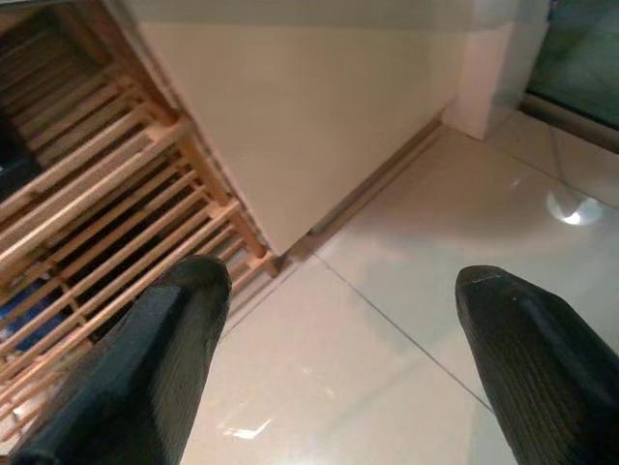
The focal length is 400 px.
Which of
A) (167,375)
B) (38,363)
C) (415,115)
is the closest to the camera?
(167,375)

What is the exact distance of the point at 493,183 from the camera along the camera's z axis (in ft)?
2.856

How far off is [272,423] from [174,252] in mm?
362

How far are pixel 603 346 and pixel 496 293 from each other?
2.1cm

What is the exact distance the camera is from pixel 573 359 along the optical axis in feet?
0.202

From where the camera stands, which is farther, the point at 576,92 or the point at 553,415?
the point at 576,92

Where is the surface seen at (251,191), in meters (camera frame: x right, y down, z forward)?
(-0.095, -0.062, 0.611)

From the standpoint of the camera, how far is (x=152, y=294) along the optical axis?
0.243ft

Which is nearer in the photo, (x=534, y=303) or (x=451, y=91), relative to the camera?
(x=534, y=303)

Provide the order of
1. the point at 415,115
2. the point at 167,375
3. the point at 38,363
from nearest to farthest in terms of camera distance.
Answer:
1. the point at 167,375
2. the point at 38,363
3. the point at 415,115

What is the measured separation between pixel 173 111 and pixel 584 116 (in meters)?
0.908

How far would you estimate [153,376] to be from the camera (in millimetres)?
60

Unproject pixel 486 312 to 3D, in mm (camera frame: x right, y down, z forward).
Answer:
(37, 17, 84)

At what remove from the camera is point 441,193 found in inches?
34.77

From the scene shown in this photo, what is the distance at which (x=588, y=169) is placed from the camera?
846 mm

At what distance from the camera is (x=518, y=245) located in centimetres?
81.5

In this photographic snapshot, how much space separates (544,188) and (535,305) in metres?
0.909

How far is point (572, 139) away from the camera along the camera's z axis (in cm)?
88.0

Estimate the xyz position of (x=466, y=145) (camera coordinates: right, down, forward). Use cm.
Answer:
(36.0, -20.1, 92.1)

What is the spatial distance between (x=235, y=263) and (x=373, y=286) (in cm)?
29.4

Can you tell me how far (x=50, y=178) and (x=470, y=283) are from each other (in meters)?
0.577

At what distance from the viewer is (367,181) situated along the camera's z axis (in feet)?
3.042

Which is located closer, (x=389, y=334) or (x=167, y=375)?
(x=167, y=375)
